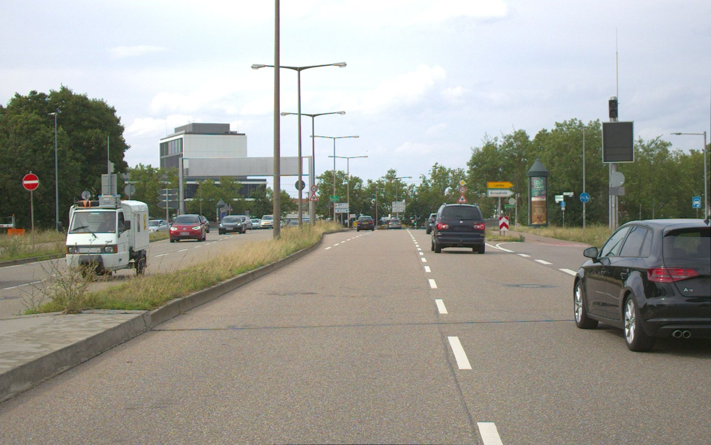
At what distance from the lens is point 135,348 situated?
43.5ft

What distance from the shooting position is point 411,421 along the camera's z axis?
9167 mm

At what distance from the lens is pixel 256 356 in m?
12.7

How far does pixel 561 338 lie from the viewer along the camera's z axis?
15.0m

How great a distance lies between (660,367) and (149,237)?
18455 mm

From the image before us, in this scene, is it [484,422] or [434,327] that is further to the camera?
[434,327]

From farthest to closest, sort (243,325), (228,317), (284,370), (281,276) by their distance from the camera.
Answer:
(281,276) → (228,317) → (243,325) → (284,370)

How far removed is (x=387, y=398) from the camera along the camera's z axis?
10126 millimetres

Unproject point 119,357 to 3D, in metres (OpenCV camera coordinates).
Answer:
(-2.28, 1.35, 12.40)

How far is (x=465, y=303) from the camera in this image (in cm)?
2040

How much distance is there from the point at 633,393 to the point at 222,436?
3893 millimetres

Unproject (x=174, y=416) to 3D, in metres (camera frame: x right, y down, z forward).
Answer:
(-1.29, 1.43, 9.19)

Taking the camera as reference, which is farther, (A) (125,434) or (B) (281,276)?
(B) (281,276)

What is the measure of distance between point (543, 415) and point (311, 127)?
66.5m

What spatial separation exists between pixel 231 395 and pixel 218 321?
631 cm

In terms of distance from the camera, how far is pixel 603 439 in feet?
27.5

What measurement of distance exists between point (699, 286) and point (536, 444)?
457 centimetres

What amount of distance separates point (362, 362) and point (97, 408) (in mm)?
3527

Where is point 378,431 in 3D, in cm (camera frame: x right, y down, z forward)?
(18, 146, 872)

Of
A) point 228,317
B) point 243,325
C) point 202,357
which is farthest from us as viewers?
point 228,317

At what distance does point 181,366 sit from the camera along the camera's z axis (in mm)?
11919

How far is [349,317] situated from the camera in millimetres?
17414

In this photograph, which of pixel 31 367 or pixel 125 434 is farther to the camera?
pixel 31 367
